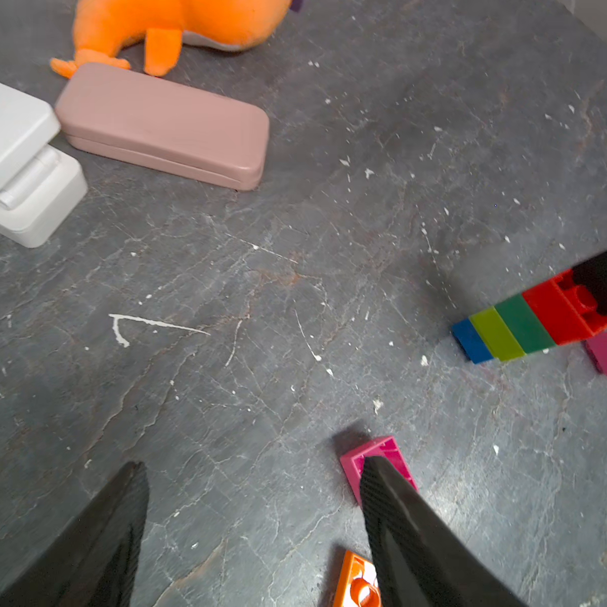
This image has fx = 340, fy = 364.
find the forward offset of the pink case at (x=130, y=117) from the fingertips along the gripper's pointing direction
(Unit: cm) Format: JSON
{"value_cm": 22.6}
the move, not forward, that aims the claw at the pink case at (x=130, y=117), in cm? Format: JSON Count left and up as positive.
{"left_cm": 9.5, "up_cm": 8.2}
